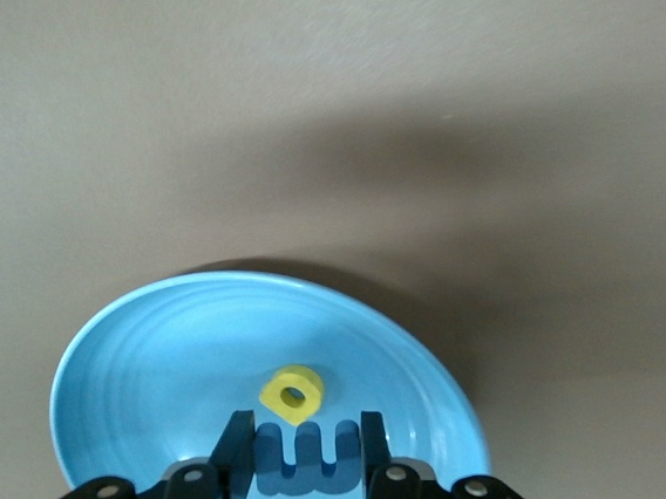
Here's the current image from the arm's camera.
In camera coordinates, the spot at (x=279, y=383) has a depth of 7.6 inches.
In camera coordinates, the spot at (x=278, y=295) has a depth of 7.1 inches.
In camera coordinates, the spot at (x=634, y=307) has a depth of 6.9 inches.
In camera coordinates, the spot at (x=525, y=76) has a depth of 6.0 inches.
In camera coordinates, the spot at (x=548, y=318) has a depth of 7.1 inches.
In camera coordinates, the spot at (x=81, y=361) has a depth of 7.7 inches.
